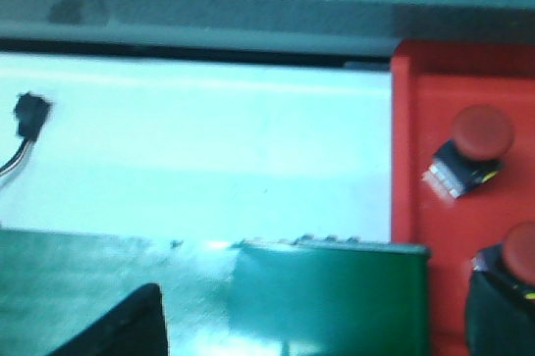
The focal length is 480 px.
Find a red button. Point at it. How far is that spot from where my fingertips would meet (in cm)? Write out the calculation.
Where the fingertips would meet: at (323, 315), depth ≈ 11.7 cm
Red button: at (483, 132), depth ≈ 30.1 cm
Forward = object depth − fingertip depth = 30.1 − 11.7 = 18.4 cm
Right of the fingertips ≈ 10.4 cm
Down from the fingertips ≈ -6.3 cm
Straight-line distance = √(forward² + right² + down²) = √(18.4² + 10.4² + (-6.3)²) = 22.1 cm
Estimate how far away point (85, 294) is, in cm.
27.9
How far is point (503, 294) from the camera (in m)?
0.101
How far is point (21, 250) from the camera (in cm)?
28.9
